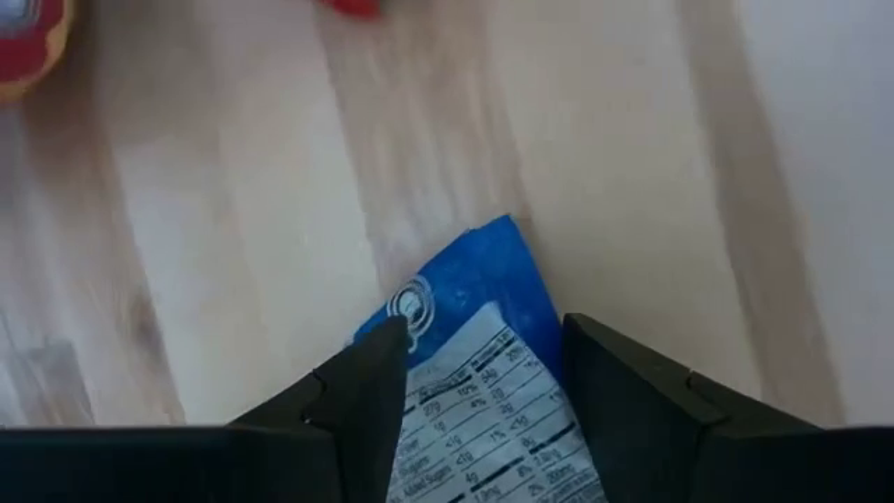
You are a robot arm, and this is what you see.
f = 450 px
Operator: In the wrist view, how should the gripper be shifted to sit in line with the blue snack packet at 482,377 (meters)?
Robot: Jog 0.002 metres to the left and 0.011 metres down.
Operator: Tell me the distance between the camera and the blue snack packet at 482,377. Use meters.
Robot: 0.111 metres, roughly.
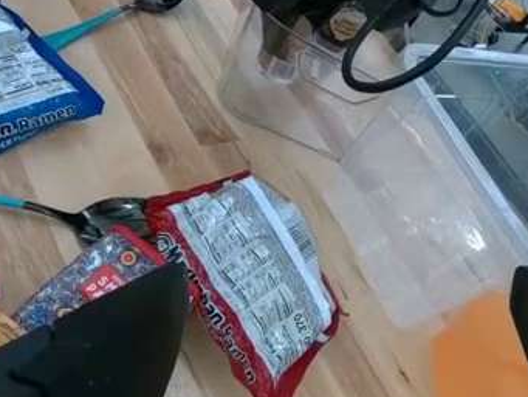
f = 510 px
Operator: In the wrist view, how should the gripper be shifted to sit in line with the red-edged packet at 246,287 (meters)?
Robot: Jog 0.045 metres to the left and 0.096 metres down.
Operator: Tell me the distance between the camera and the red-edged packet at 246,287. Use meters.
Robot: 0.295 metres, roughly.
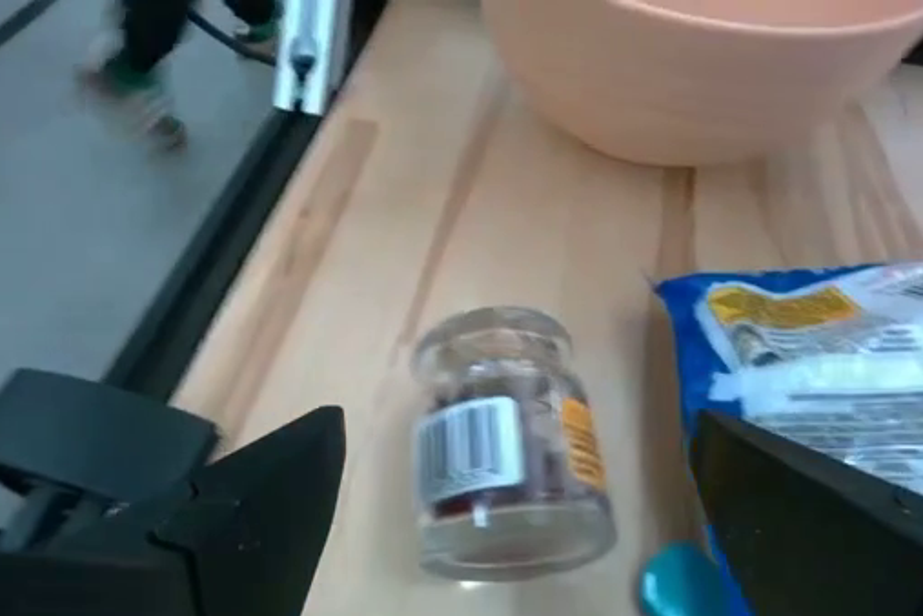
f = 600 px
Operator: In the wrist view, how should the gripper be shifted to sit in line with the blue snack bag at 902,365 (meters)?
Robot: Jog 0.081 metres to the right and 0.006 metres up.
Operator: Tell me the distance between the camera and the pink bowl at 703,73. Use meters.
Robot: 0.154 metres, roughly.
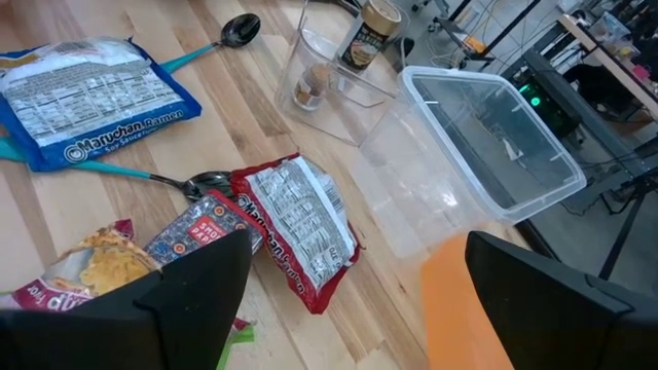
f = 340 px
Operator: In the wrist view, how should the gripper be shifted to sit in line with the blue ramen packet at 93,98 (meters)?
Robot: Jog 0.215 metres to the left and 0.027 metres up.
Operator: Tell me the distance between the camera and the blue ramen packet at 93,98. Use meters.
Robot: 0.287 metres, roughly.
